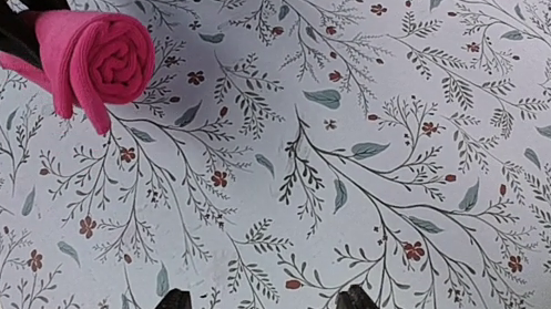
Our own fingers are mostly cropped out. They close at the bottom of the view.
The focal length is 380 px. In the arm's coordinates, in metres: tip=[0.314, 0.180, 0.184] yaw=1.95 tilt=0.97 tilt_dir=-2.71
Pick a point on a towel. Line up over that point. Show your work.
Towel: pixel (98, 58)
Spot straight below the gripper: (285, 308)
Gap right in the image ≈ -0.098 m
Gap up in the image ≈ 0.132 m
Image right, in the arm's axes = (cos(yaw), sin(yaw)) = (cos(1.95), sin(1.95)) = (-0.370, 0.929)
Image up, in the arm's axes = (-sin(yaw), cos(yaw)) = (-0.929, -0.370)
Move = gap right * image right + gap up * image up = -0.098 * (-0.370, 0.929) + 0.132 * (-0.929, -0.370) = (-0.086, -0.140) m
Goal = tip + move = (0.314, 0.180) + (-0.086, -0.140) = (0.228, 0.040) m
Length of the move = sqrt((-0.086)^2 + (-0.140)^2) = 0.164 m
Lined up before moving (within 0.02 m)? 0.164 >= 0.02, so no
